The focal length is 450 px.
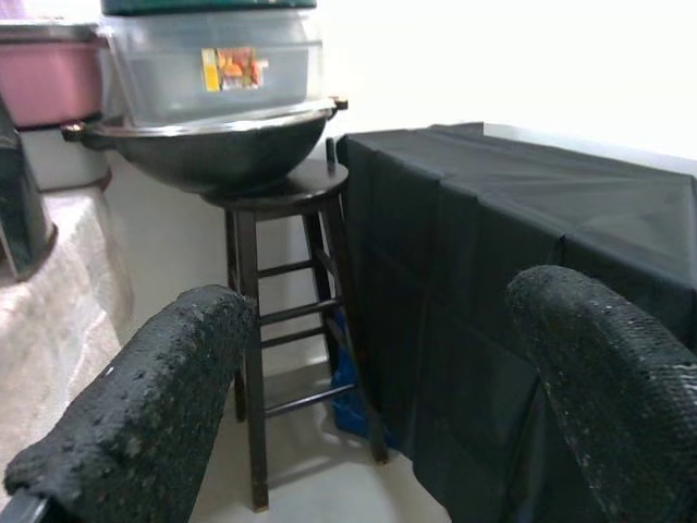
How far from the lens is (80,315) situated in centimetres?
51.0

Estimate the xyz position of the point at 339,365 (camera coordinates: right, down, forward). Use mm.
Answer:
(-26, 255, 1100)

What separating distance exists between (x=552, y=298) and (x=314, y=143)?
2.324 feet

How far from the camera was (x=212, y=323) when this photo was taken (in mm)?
83

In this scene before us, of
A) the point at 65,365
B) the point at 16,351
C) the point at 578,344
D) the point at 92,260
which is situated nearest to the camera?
the point at 578,344

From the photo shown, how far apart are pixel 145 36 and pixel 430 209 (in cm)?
46.9

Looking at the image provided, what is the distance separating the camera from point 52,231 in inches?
20.48

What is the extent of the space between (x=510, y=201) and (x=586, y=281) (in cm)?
45.2

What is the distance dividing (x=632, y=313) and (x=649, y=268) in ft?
1.071

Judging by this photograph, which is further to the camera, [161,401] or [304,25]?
[304,25]

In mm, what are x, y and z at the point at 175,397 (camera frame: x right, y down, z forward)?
(-26, 20, 67)

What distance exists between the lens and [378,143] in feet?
3.006

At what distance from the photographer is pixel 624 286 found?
36.3cm

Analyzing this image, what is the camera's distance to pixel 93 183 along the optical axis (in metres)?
0.760

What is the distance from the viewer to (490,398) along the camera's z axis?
1.885ft

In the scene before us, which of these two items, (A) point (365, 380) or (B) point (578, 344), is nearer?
(B) point (578, 344)

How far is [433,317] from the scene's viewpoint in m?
0.698

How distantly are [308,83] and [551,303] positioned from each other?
0.730 meters

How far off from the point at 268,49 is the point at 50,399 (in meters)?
0.548

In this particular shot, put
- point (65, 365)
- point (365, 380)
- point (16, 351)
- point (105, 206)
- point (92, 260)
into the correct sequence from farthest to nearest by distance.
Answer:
point (365, 380)
point (105, 206)
point (92, 260)
point (65, 365)
point (16, 351)

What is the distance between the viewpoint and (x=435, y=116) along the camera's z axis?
1104mm

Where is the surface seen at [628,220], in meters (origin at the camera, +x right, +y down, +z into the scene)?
(0.272, -0.041, 0.427)

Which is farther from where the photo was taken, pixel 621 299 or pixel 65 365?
pixel 65 365
